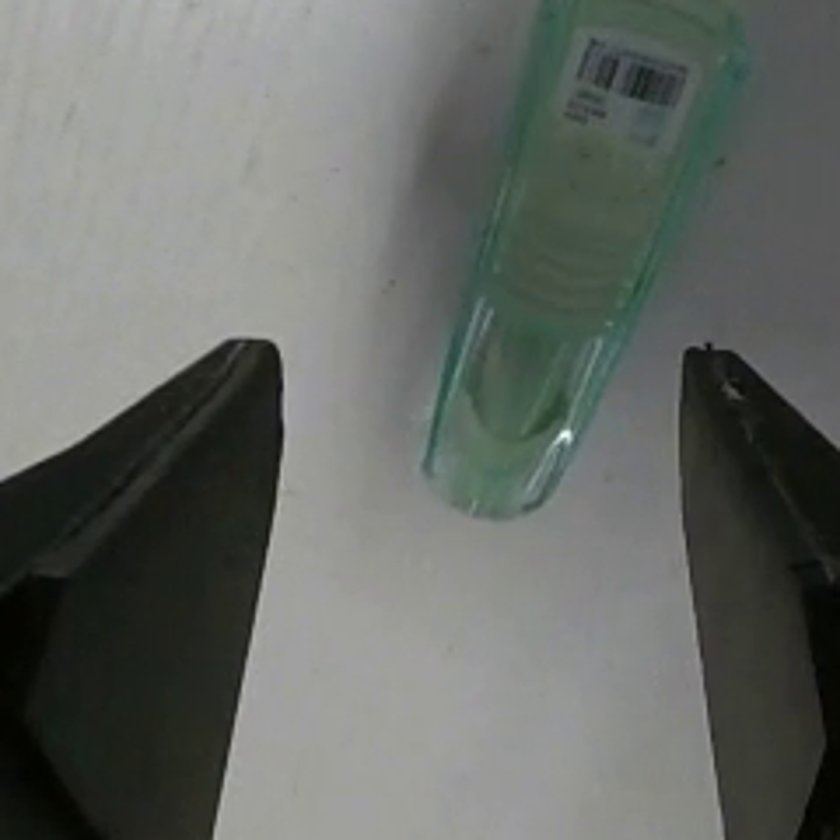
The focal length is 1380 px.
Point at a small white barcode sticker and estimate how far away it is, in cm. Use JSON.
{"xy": [638, 71], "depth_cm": 17.2}
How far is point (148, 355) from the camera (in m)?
0.21
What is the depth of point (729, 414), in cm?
11.9
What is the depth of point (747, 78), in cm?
18.5
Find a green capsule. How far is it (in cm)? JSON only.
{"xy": [586, 229], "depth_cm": 18.2}
